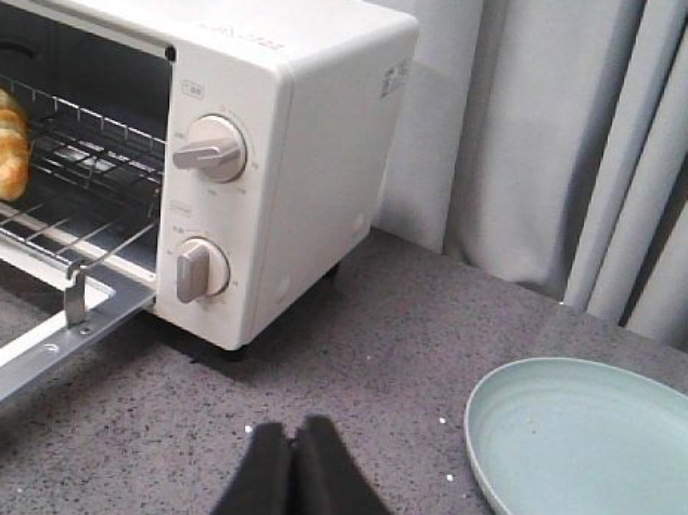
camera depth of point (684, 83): 0.549 m
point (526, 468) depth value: 0.453 m
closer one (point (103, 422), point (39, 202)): Point (103, 422)
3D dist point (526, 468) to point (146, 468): 0.229 m
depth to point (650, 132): 0.579 m
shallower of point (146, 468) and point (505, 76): Point (146, 468)
